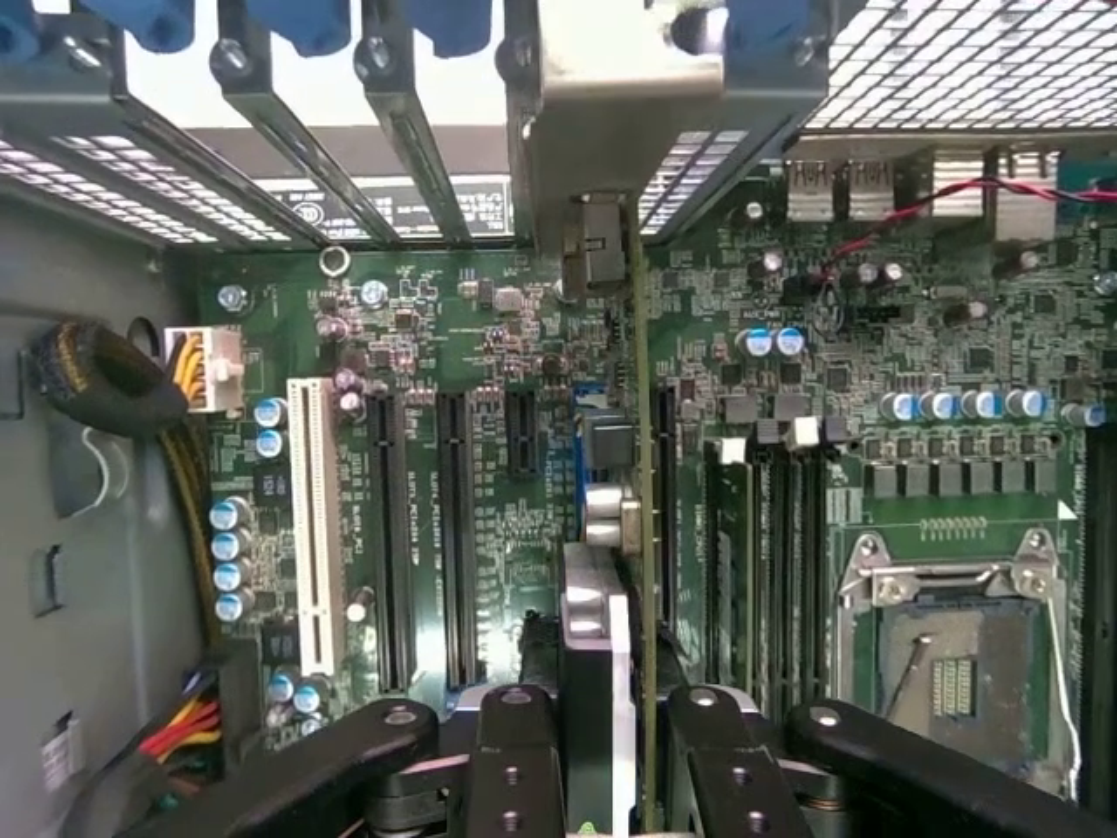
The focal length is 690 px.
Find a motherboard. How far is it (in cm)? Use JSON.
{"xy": [875, 414], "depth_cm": 21.4}
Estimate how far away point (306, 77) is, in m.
0.099
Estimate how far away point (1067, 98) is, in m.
0.151
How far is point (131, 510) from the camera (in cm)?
17.9
